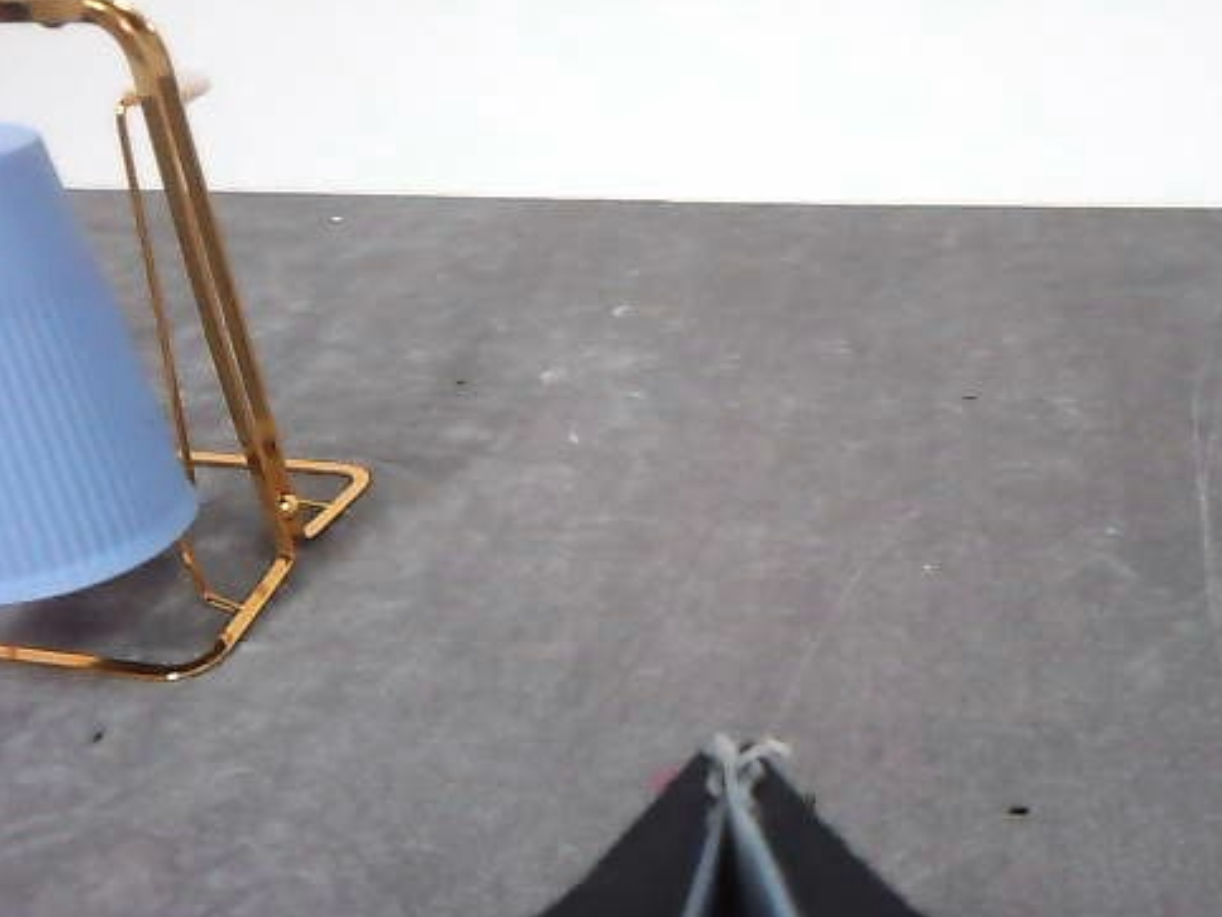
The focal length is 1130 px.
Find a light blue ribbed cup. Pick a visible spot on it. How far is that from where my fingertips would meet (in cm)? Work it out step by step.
Where the fingertips would meet: at (748, 831), depth ≈ 12.3 cm
Light blue ribbed cup: at (49, 483), depth ≈ 28.8 cm
Forward = object depth − fingertip depth = 28.8 − 12.3 = 16.5 cm
Right of the fingertips ≈ -17.5 cm
Down from the fingertips ≈ -4.8 cm
Distance = √(forward² + right² + down²) = √(16.5² + (-17.5)² + (-4.8)²) = 24.5 cm
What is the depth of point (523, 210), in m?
0.717
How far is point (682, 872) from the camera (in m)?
0.097
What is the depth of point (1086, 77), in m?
0.680
